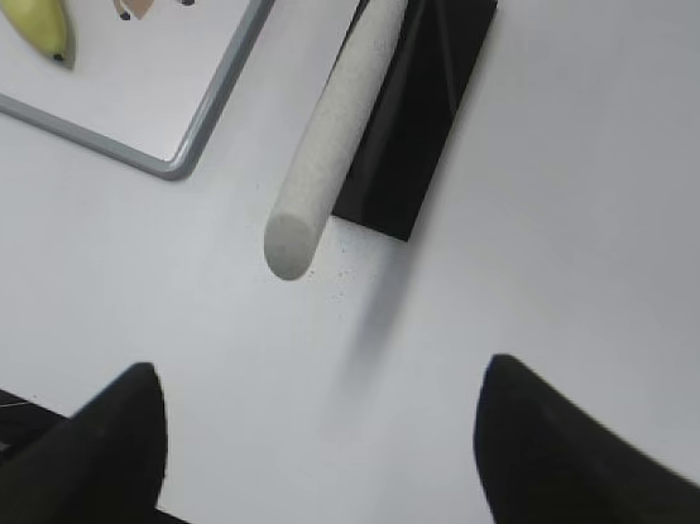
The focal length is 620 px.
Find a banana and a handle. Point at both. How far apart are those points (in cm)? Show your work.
Banana: pixel (38, 19), depth ~ 35.6 cm
Handle: pixel (327, 148), depth ~ 21.2 cm
Offset across the image ~ 19.5 cm
Depth offset = 35.6 - 21.2 = 14.4 cm
Straight-line distance = sqrt(offset across the image**2 + depth offset**2) = sqrt(19.5**2 + 14.4**2) = 24.2 cm
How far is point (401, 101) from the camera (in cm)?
32.3
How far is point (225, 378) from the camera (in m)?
0.348
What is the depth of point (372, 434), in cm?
34.1
